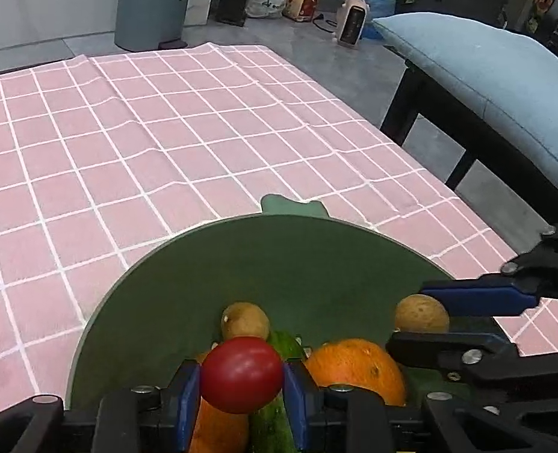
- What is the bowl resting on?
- A pink tablecloth with white grid lines
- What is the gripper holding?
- A shiny red, round tomato-like item
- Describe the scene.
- A dark green bowl holding orange, green and yellowish produce-like items sits on a pink cloth with a white grid pattern. Black gripper fingers hold a shiny red round item over the bowl, and another dark mechanical part reaches in from the right. A light blue cushion on a dark-legged seat and some floor clutter are visible behind.
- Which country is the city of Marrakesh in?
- Marrakesh is in Morocco.
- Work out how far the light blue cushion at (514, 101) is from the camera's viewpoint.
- 487 millimetres
